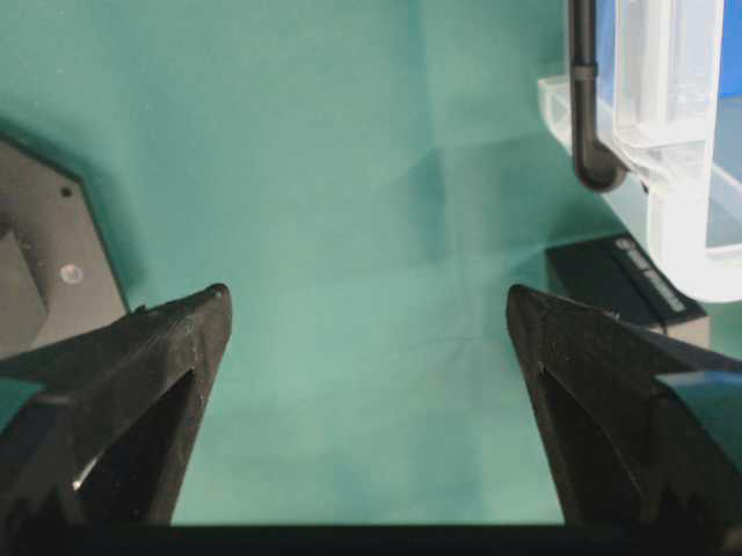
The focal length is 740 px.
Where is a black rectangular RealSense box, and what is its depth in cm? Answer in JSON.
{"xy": [606, 272], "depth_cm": 39.2}
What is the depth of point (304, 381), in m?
0.452
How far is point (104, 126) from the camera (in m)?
0.372
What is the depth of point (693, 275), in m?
0.241
